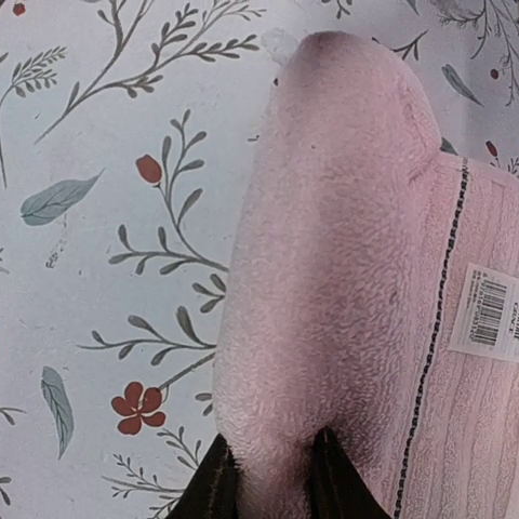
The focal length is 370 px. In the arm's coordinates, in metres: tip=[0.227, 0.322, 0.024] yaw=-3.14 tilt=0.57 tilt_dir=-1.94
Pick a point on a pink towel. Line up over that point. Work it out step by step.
Pink towel: pixel (366, 226)
Spot straight below the gripper: (274, 445)
Gap right in the picture ≈ 0.017 m
Gap up in the picture ≈ 0.058 m
Picture right, in the arm's axes = (cos(yaw), sin(yaw)) = (cos(-3.14), sin(-3.14)) = (-1.000, -0.002)
Picture up, in the arm's axes = (-sin(yaw), cos(yaw)) = (0.002, -1.000)
Move = gap right × picture right + gap up × picture up = 0.017 × (-1.000, -0.002) + 0.058 × (0.002, -1.000) = (-0.017, -0.058) m
Target = tip + move = (0.227, 0.322) + (-0.017, -0.058) = (0.210, 0.264) m
Distance to move = √((-0.017)² + (-0.058)²) = 0.060 m
Lined up to begin with (within 0.02 m)? 0.060 ≥ 0.02, so no
